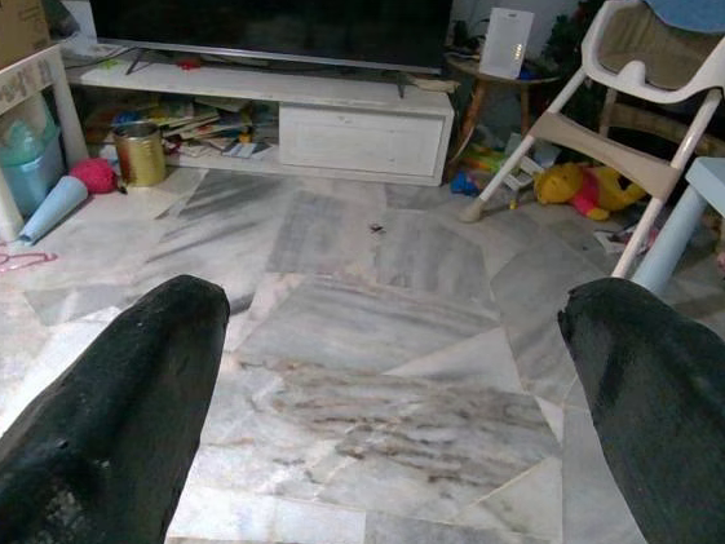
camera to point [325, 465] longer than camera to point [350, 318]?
no

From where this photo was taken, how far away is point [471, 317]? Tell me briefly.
Maybe 1.236 m.

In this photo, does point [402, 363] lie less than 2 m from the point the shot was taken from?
yes

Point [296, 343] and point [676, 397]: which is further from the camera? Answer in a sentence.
I think point [296, 343].

